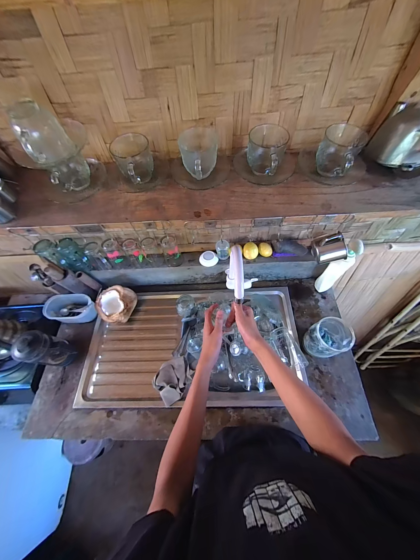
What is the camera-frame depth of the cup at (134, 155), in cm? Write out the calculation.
Opposite edges: (133, 132), (133, 184)
True size parallel to the image plane ~ 11.3 cm
Apparent size = 184 - 132 = 52 px
Focal length ~ 200 px
Distance = focal length * true size / apparent size = 200 * 11.3 / 52 = 43.5 cm
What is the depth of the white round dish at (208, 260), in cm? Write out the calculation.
Opposite edges: (198, 259), (218, 259)
True size parallel to the image plane ~ 7.3 cm
Apparent size = 218 - 198 = 20 px
Distance = focal length * true size / apparent size = 200 * 7.3 / 20 = 73.0 cm
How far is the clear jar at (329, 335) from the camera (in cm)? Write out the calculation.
Opposite edges: (303, 337), (355, 337)
True size parallel to the image plane ~ 16.4 cm
Apparent size = 355 - 303 = 52 px
Distance = focal length * true size / apparent size = 200 * 16.4 / 52 = 63.1 cm
